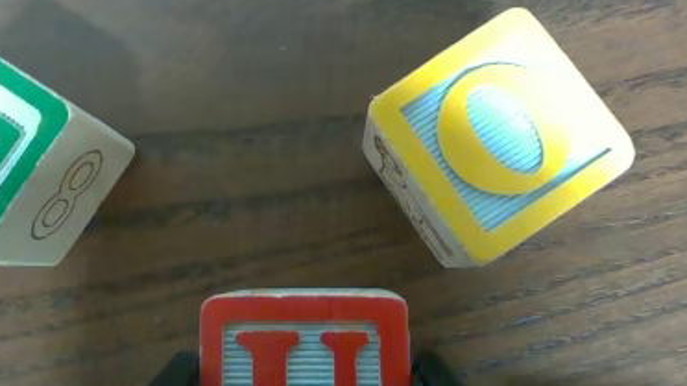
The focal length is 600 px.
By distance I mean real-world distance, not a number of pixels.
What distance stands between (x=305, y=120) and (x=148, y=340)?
53 mm

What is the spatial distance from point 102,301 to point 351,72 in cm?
6.8

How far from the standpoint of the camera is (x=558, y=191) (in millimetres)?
89

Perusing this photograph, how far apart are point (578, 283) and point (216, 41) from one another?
8.6 cm

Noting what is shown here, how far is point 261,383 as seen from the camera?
0.083 m

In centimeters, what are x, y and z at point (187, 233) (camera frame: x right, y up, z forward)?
(-3.1, -0.8, 11.8)

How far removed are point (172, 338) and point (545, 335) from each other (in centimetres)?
7.1

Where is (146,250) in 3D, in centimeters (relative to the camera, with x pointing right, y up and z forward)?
(-3.9, -1.1, 11.7)

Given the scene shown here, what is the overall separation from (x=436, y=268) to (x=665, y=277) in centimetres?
4.2

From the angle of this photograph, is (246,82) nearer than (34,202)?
No

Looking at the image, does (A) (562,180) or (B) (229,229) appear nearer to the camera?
(A) (562,180)

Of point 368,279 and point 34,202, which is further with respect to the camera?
point 368,279

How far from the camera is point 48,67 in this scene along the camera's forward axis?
4.81 inches

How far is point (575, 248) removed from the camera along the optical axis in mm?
118

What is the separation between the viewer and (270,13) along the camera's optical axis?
0.124 metres

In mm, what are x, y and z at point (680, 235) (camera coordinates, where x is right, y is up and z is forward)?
(63, -8, 118)

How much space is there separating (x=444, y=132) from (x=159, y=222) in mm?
61

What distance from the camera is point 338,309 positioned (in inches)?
3.37

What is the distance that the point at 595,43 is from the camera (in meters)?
0.123

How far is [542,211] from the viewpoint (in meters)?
0.089

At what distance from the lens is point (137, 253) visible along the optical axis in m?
0.117
